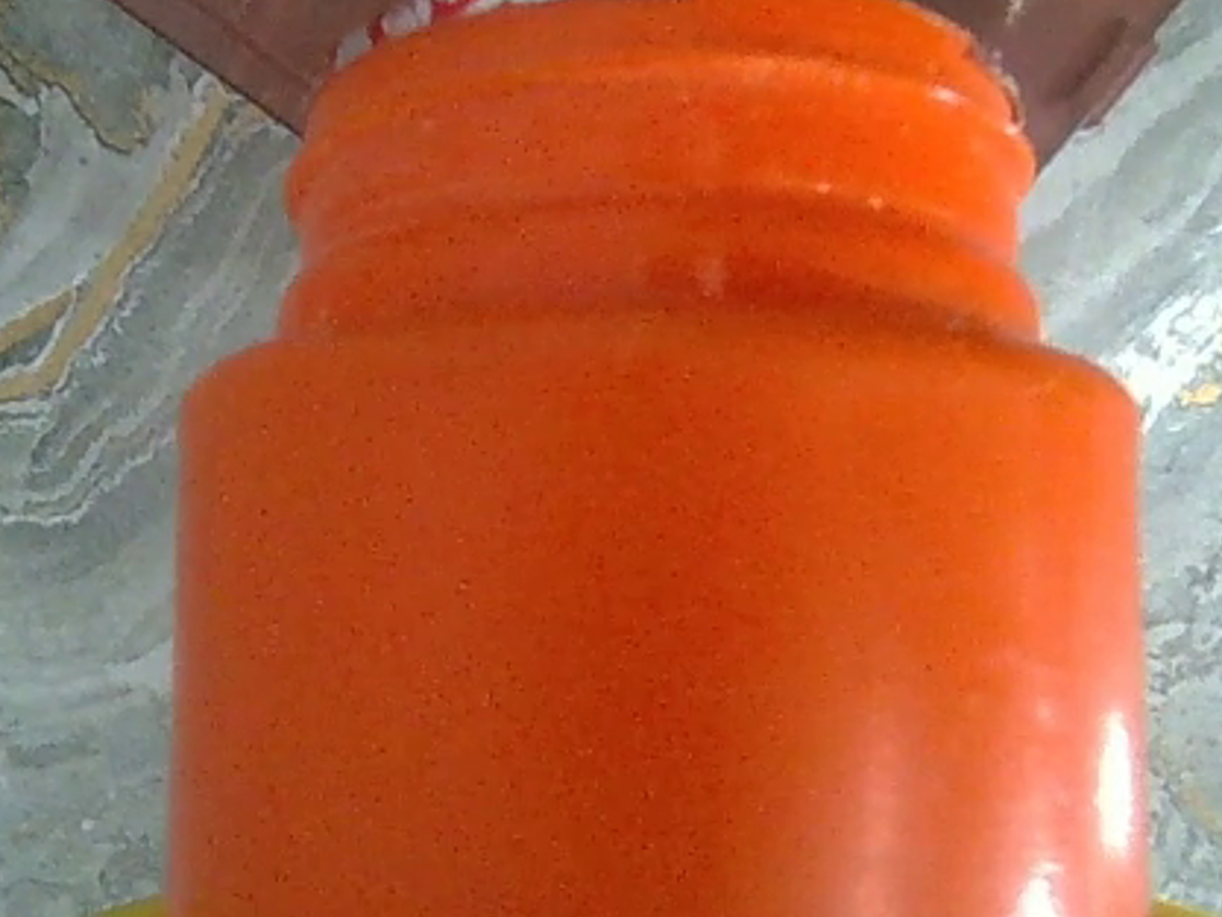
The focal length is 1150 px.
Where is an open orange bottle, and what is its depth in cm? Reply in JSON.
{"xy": [649, 672], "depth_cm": 5.1}
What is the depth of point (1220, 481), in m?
0.122
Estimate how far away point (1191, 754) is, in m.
0.129
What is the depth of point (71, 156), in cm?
10.3
